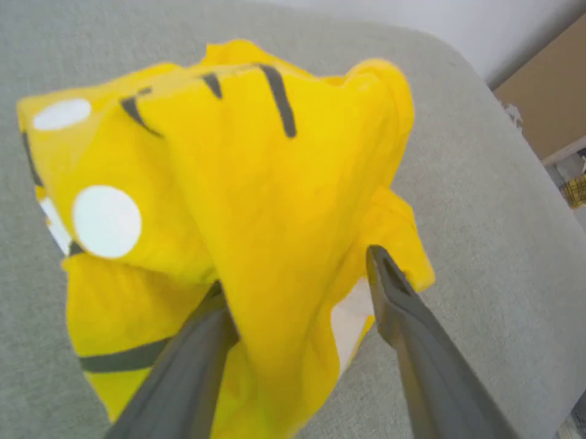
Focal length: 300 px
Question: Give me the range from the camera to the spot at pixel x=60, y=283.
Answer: 13.5 centimetres

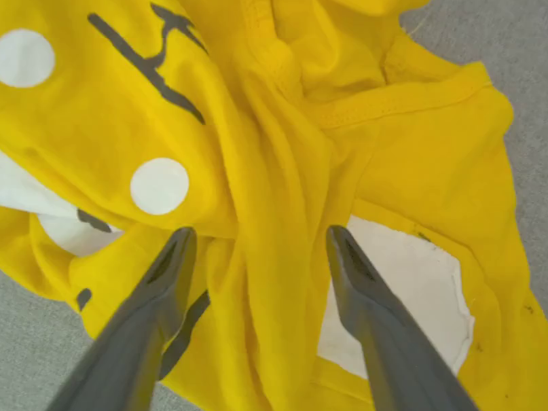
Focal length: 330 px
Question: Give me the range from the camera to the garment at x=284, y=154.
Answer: 12.8 centimetres

